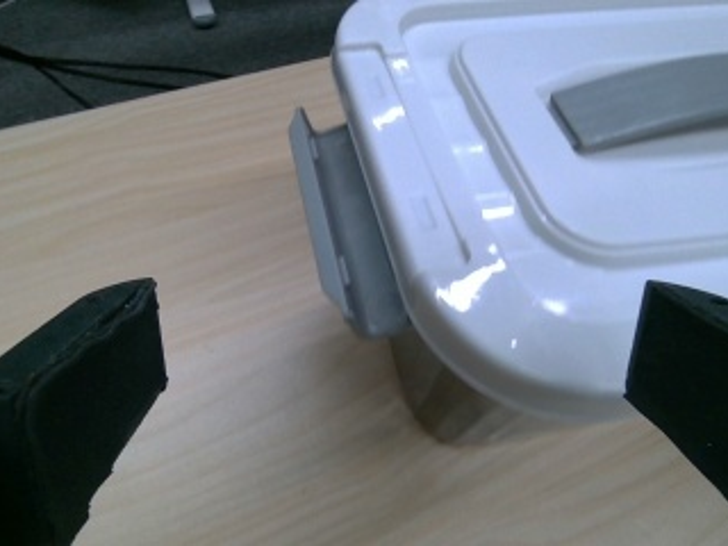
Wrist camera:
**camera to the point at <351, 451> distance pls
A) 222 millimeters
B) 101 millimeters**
A

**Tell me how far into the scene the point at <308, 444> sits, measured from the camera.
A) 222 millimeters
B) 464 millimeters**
A

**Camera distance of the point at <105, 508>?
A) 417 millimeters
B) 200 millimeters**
B

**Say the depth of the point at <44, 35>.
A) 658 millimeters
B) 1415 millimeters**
B

